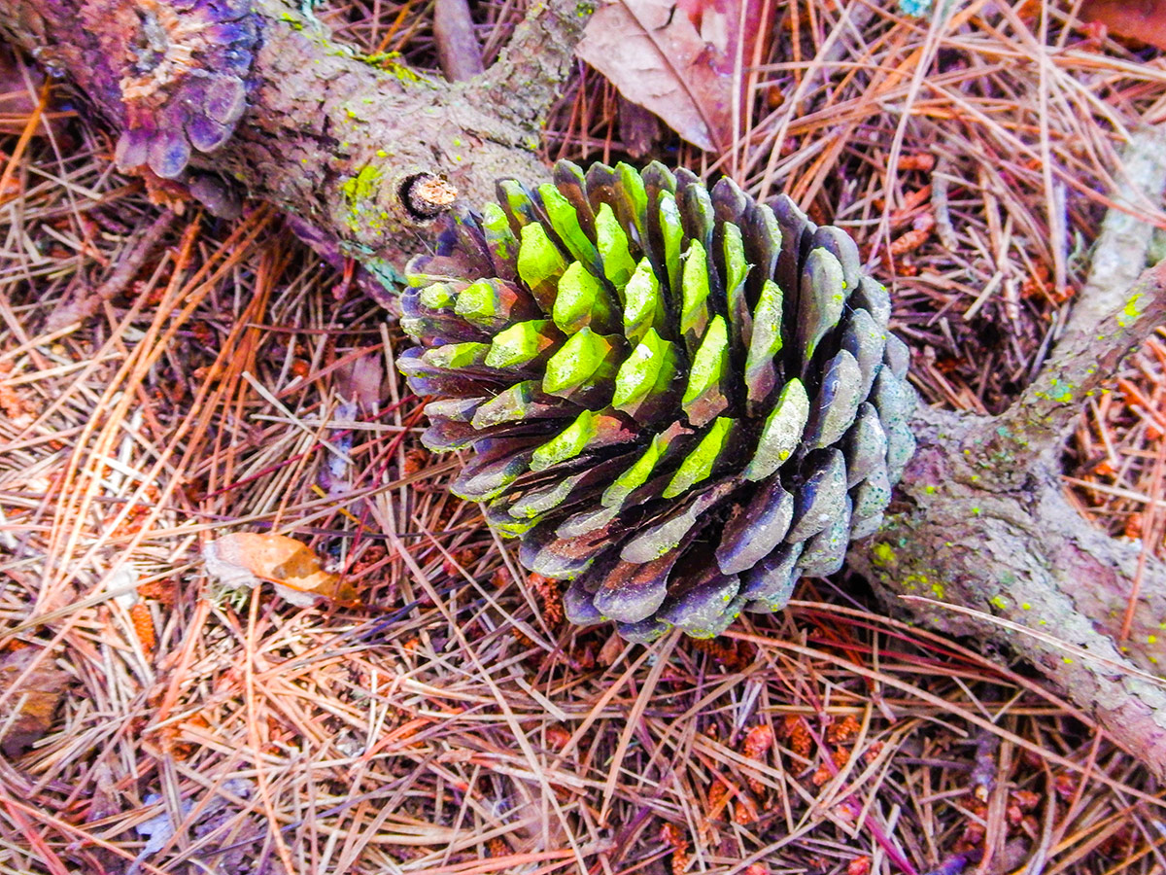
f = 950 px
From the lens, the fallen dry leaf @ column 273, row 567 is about 0.217 m away.
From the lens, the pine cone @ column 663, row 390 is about 0.171 m away.
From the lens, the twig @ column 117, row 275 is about 0.237 m away.
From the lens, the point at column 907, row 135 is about 0.245 m away.
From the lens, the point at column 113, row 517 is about 0.224 m away.
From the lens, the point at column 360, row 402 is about 0.236 m away.
